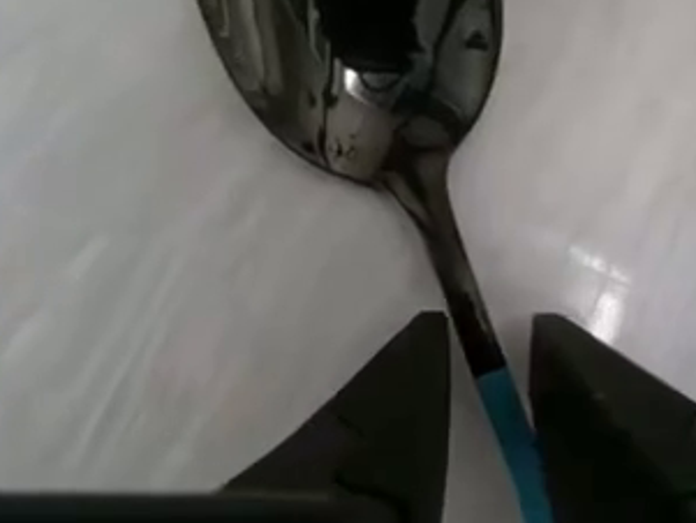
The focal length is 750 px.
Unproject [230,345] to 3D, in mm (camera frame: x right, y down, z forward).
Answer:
(-17, 12, 110)

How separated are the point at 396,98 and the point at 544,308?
3.8 centimetres

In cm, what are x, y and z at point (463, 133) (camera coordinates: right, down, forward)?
(1.6, -1.8, 10.1)

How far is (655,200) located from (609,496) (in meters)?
0.053

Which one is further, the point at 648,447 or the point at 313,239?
the point at 313,239

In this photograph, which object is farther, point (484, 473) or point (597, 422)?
point (484, 473)

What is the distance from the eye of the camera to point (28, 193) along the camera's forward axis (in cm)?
11.3

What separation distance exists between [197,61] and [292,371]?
0.048m

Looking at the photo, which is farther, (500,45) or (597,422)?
(500,45)

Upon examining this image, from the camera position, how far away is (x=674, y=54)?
0.109 meters

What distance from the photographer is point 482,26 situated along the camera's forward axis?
0.324ft

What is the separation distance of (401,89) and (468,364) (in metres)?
0.039

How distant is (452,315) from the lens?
0.339ft

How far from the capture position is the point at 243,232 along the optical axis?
0.364 feet

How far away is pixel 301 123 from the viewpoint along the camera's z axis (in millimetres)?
101

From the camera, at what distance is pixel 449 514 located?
10.6 cm

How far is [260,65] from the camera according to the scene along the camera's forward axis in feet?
0.329
